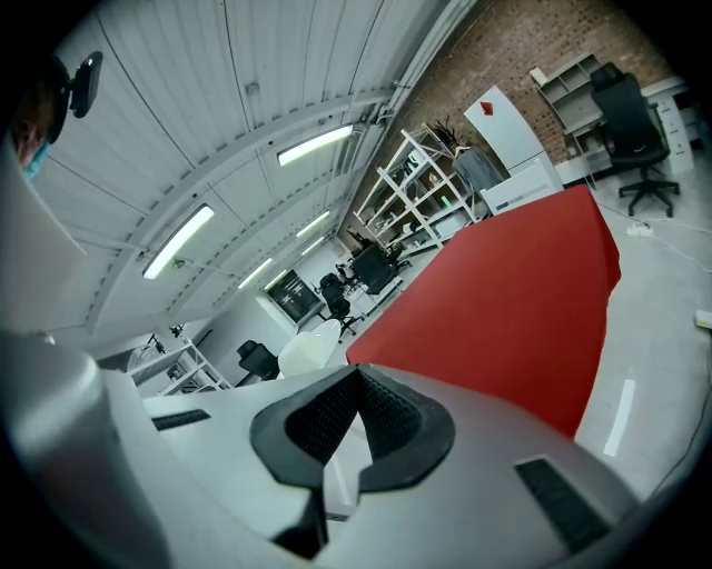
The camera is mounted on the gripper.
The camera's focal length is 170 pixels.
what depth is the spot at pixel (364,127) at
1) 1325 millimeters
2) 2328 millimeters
2
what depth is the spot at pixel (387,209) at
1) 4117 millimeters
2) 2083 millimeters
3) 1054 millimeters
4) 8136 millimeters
1
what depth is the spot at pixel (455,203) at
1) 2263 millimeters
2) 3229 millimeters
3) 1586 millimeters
1
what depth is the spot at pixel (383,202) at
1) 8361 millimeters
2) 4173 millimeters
2
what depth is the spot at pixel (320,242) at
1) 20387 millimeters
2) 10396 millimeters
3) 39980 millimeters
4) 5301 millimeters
4
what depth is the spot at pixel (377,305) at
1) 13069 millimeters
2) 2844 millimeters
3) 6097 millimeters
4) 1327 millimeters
2
